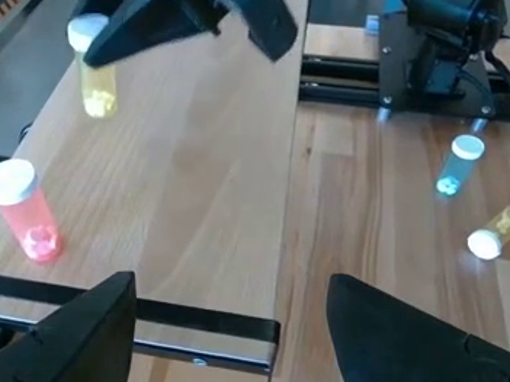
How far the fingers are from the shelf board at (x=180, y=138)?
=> 242 mm
